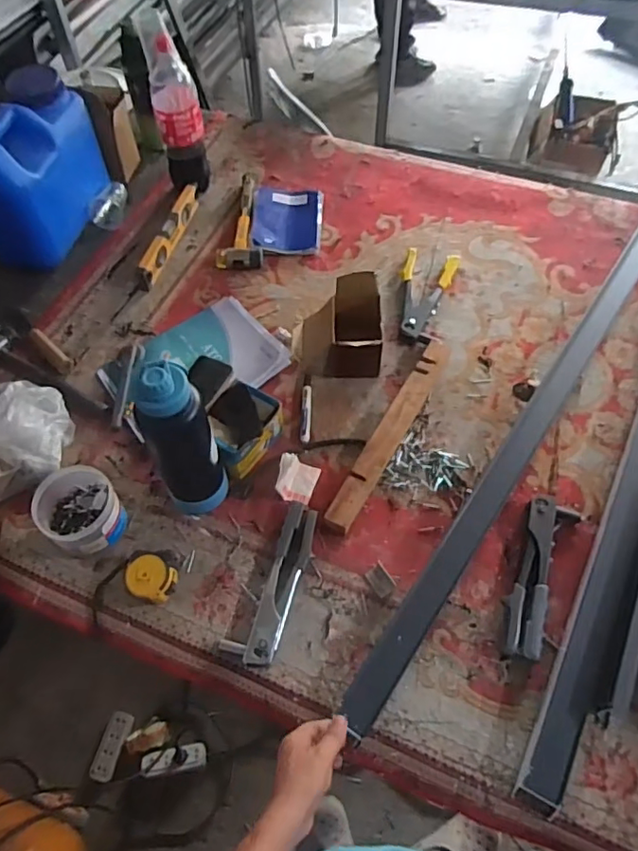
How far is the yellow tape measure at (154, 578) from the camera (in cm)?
79.6
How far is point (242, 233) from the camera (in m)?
1.191
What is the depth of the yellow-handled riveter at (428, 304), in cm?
107.6
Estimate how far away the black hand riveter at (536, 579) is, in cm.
79.0
